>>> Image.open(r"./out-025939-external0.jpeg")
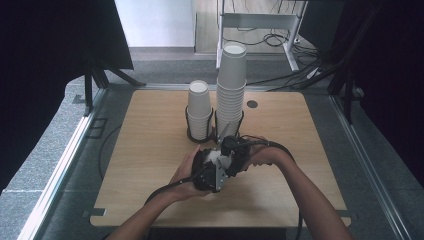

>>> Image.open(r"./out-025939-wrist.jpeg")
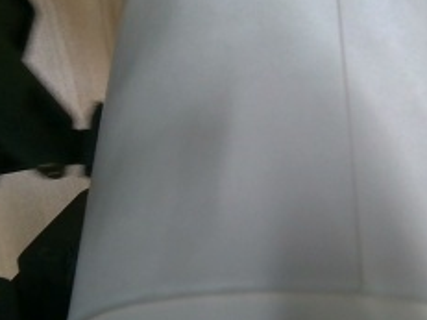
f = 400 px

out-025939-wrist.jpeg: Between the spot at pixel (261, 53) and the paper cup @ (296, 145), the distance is two centimetres.
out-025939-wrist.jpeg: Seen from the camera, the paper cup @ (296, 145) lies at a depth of six centimetres.
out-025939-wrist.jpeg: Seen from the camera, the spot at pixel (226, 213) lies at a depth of six centimetres.
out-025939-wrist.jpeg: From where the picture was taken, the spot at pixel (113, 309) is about six centimetres away.
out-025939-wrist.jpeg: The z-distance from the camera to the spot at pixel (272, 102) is six centimetres.
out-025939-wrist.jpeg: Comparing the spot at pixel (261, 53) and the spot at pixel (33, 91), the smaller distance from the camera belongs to the spot at pixel (261, 53).
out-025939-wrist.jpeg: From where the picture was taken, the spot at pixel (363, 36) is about seven centimetres away.
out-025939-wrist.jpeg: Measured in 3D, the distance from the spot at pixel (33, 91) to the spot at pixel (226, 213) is seven centimetres.
